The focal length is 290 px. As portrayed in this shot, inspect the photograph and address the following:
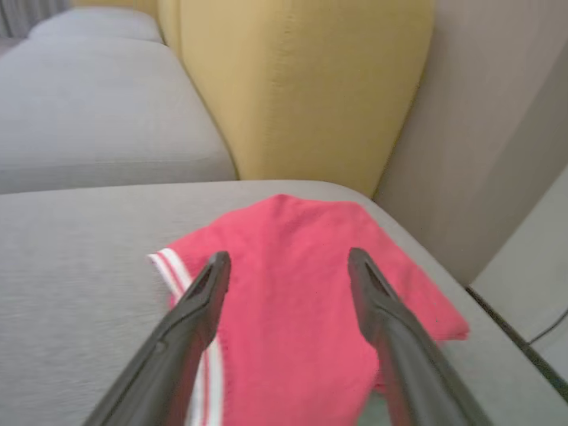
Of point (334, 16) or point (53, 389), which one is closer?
point (53, 389)

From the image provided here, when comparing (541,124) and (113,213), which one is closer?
(113,213)

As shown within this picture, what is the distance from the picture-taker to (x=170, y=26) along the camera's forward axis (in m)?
1.418

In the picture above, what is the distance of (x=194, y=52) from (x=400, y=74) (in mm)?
732

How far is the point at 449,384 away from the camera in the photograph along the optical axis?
0.055m

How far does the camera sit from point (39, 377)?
0.166m

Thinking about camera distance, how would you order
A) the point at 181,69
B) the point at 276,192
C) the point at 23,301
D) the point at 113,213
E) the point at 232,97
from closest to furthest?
the point at 23,301 → the point at 113,213 → the point at 276,192 → the point at 232,97 → the point at 181,69

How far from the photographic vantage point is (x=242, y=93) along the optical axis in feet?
1.790

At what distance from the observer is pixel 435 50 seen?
52.5 centimetres

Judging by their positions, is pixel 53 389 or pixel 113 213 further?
pixel 113 213

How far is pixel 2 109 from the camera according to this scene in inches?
19.94

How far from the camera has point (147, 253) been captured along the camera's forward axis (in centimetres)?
26.3

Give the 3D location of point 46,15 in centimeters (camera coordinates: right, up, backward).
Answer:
(-210.8, 175.6, -262.2)

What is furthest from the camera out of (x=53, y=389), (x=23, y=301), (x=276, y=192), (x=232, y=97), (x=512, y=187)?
(x=232, y=97)

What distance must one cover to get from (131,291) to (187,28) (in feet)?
3.909

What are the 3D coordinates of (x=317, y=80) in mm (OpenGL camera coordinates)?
(51, 202, -463)

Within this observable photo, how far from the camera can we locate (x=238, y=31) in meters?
0.543

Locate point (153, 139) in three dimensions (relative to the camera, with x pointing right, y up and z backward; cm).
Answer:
(-23.0, 12.9, -52.6)

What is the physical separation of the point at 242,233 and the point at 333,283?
0.074 metres

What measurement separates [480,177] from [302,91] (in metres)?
0.320

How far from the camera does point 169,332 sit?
0.071 metres

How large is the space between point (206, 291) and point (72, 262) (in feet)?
0.717

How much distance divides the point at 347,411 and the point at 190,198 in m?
0.288
